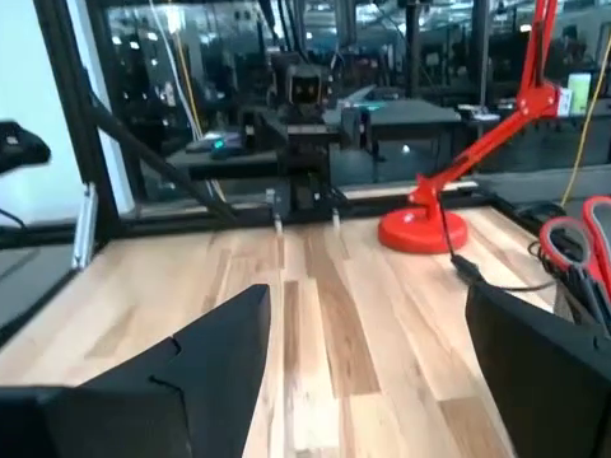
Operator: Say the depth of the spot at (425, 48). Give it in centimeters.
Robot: 328.4 cm
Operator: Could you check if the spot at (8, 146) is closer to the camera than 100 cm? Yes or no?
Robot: yes
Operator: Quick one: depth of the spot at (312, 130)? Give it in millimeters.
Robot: 591 mm
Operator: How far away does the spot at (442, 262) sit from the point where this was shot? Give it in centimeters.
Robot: 58.9 cm
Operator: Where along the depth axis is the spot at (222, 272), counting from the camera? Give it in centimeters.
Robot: 61.5 cm
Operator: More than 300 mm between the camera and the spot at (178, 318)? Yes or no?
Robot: yes
